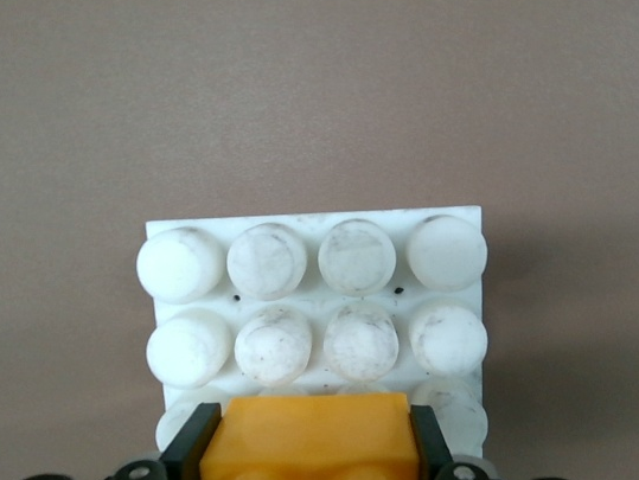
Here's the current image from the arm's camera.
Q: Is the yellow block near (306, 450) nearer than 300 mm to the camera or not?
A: yes
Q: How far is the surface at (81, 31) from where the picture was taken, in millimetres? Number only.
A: 180
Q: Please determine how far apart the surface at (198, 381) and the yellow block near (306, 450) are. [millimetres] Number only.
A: 61
